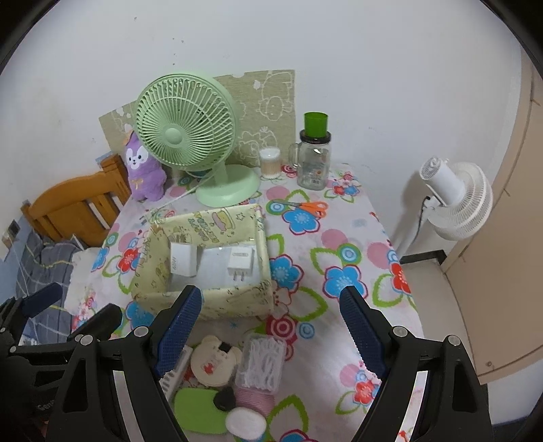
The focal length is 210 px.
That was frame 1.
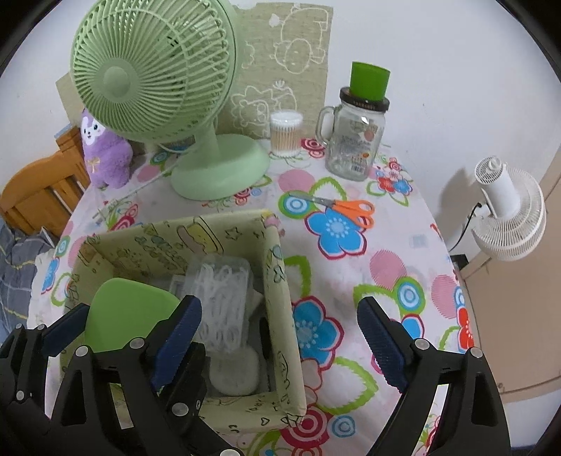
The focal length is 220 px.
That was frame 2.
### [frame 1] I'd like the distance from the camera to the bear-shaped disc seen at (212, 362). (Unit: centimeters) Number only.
25.5

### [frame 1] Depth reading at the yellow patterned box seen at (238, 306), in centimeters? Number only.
26.5

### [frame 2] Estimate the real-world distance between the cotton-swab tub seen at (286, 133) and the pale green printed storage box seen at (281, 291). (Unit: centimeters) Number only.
28.5

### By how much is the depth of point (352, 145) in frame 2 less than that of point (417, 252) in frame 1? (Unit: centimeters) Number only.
78.6

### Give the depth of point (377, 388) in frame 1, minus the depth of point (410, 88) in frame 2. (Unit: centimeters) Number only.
-8.9

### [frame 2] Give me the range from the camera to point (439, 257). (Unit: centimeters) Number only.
24.9

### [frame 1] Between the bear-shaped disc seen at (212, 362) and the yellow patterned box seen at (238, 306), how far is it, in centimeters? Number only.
10.0

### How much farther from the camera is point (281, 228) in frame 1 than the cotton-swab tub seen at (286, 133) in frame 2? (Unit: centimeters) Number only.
10.4

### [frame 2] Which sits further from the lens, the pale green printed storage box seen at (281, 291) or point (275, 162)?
point (275, 162)

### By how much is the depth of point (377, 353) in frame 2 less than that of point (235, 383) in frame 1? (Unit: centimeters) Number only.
15.5

